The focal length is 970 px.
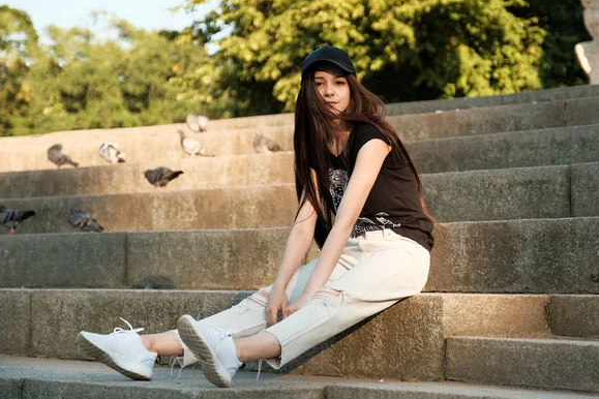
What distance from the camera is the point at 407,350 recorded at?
3.96m

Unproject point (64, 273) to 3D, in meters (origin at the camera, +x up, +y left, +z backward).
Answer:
(-0.46, 1.46, -5.99)

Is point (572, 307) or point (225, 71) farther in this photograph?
point (225, 71)

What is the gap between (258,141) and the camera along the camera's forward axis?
8095 mm

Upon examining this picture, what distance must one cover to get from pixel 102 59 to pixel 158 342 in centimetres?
3168

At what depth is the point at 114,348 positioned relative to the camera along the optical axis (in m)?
3.72

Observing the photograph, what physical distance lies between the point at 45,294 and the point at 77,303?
0.22 meters

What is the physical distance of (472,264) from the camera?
4553mm

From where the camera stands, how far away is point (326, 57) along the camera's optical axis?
157 inches

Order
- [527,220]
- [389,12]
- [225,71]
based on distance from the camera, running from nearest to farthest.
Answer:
[527,220] → [389,12] → [225,71]

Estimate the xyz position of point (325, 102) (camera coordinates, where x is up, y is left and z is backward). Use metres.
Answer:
(0.41, -0.11, -4.10)

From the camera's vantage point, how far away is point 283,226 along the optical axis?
5.88m

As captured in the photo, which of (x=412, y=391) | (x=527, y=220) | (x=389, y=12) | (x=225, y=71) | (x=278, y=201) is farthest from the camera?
(x=225, y=71)

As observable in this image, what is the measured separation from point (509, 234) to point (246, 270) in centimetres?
151

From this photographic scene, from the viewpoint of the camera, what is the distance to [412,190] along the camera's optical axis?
4.14 metres

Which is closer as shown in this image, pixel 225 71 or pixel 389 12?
pixel 389 12

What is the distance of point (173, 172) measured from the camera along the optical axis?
7.58 metres

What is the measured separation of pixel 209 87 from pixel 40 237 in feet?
43.1

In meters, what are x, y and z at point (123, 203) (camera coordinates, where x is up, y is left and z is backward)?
(-0.03, 1.27, -6.96)

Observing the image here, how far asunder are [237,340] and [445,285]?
1376 millimetres

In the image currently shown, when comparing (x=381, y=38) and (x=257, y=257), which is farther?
(x=381, y=38)

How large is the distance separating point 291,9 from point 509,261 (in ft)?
40.2

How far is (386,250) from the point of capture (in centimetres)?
393
